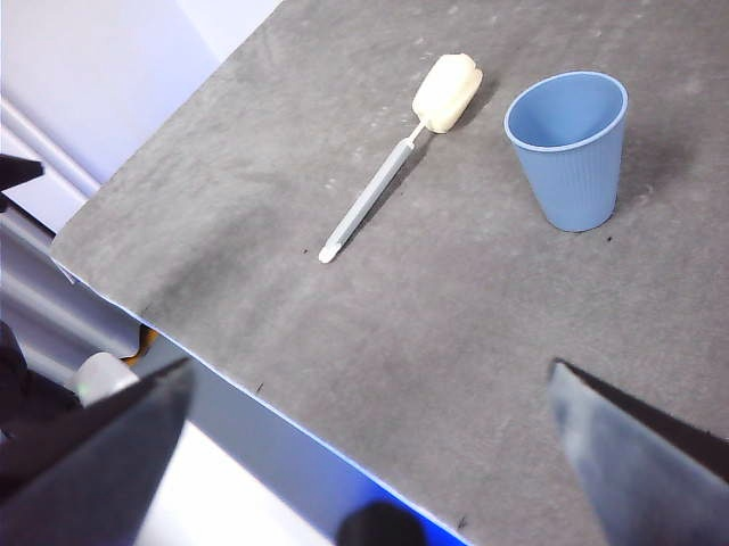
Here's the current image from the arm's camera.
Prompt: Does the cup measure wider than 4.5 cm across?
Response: yes

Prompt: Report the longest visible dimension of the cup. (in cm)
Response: 11.8

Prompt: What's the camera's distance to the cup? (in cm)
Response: 41.3

